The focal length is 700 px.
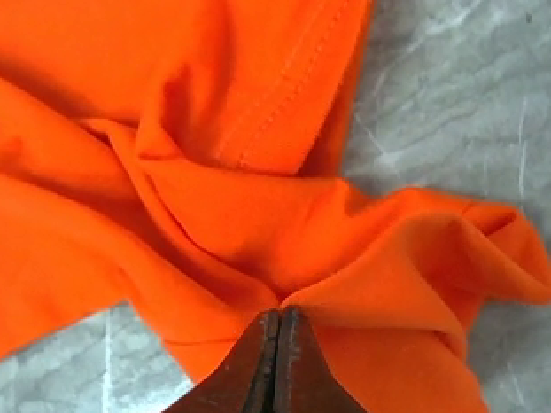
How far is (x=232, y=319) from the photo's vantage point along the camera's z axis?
0.682ft

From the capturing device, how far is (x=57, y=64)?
261 mm

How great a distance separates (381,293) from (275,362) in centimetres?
6.8

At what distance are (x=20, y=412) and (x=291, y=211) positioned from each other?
15.0 centimetres

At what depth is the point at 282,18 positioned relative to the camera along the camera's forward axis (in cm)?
22.9

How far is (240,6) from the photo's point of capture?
0.235 meters

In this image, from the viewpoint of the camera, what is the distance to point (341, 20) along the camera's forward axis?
0.216 meters

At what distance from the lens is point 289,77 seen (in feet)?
0.717

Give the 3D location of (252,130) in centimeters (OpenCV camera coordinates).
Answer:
(-0.7, -2.3, 21.8)

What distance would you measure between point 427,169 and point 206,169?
0.245 feet

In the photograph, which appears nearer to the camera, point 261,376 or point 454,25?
point 261,376

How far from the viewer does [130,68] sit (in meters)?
0.254

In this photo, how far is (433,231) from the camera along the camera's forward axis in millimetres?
194

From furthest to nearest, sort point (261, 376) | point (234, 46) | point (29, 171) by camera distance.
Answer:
point (29, 171)
point (234, 46)
point (261, 376)

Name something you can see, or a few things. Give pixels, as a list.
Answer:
- orange shirt (310,291)

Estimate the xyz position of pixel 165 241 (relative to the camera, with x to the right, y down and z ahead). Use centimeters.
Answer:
(-3.5, 1.1, 22.3)

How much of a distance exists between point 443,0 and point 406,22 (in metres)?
0.013

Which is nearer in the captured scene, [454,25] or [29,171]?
[454,25]
